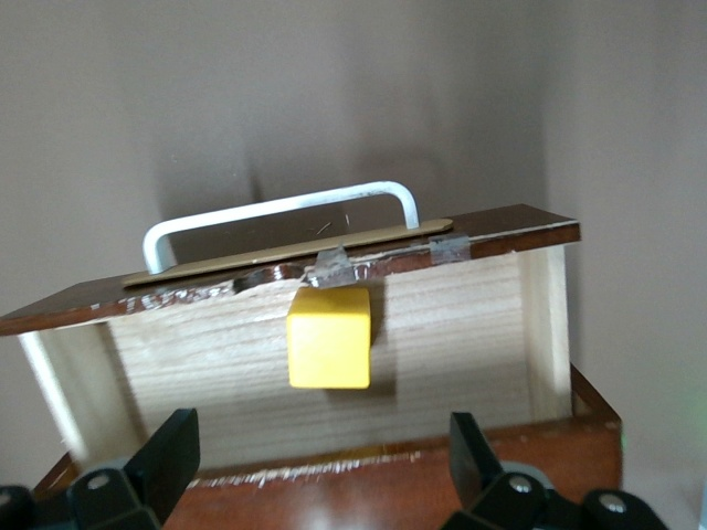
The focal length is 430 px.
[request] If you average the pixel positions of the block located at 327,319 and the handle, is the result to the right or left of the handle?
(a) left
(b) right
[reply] b
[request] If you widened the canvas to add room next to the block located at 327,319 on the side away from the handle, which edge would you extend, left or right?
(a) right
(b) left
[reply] a
